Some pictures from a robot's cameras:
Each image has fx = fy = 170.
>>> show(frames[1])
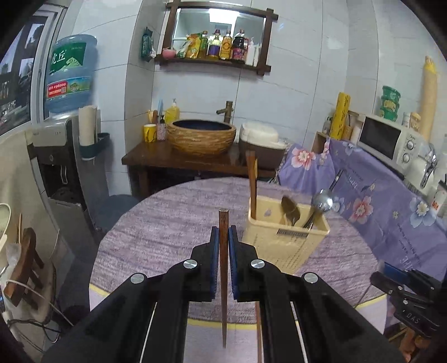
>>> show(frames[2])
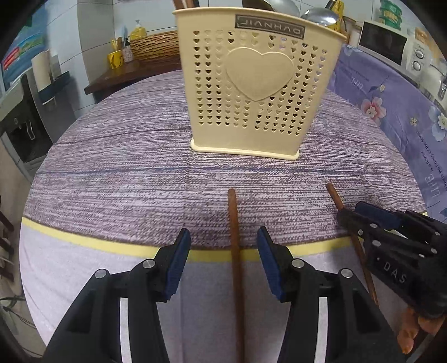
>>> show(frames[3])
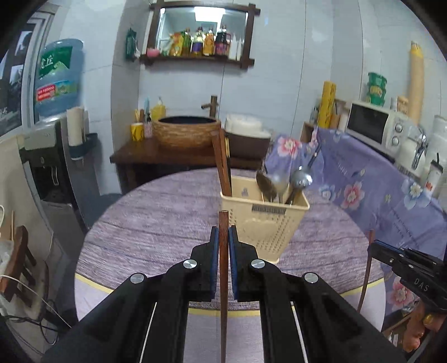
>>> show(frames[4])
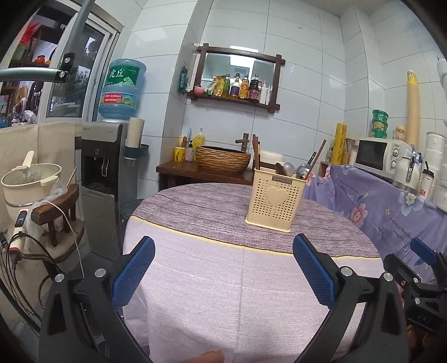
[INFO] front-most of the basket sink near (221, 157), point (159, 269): point (159, 269)
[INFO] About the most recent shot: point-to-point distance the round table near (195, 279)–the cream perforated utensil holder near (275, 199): 287 millimeters
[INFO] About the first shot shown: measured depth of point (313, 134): 1227 millimeters
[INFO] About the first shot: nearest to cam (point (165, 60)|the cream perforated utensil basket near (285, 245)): the cream perforated utensil basket near (285, 245)
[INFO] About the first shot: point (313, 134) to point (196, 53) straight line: 1075 millimeters
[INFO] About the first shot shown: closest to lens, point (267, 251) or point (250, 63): point (267, 251)
